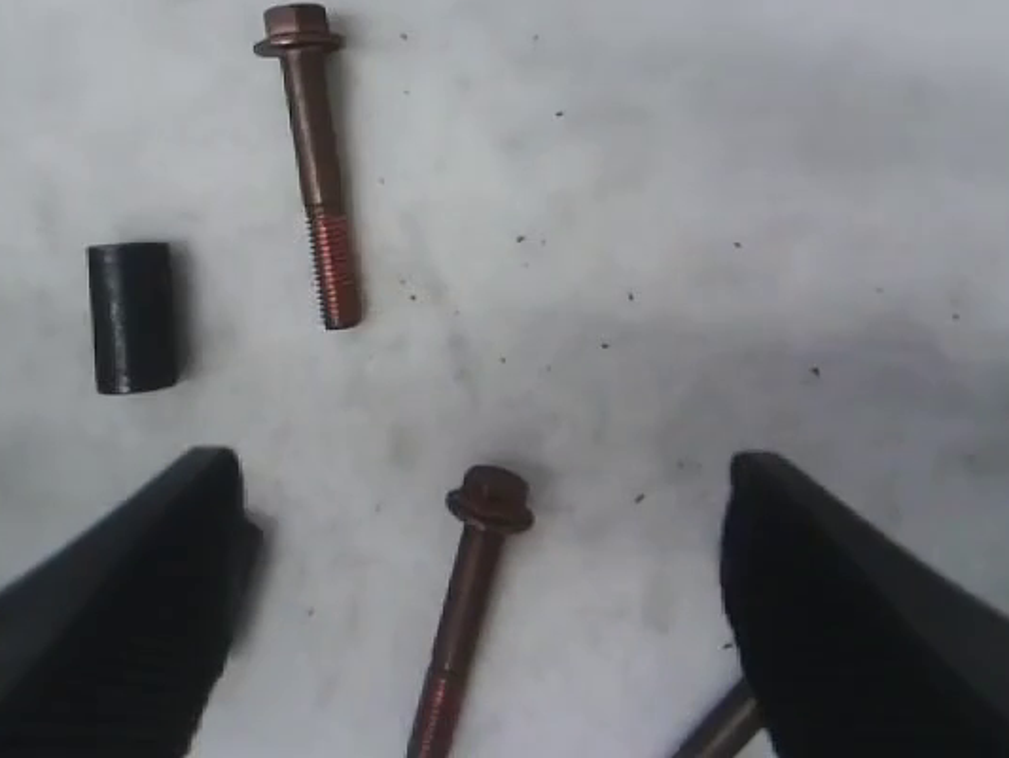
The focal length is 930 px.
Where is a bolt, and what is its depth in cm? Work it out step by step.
Position in the image: (298, 38)
Endpoints: (287, 5), (355, 270)
Span in the image = sqrt((355 - 287)**2 + (270 - 5)**2) = 274 px
Real span ~ 6.3 cm
Distance = focal length * real span / span in the image = 930 * 6.3 / 274 = 21.4 cm
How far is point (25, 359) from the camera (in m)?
0.232
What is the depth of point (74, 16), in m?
0.230
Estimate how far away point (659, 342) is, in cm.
22.0
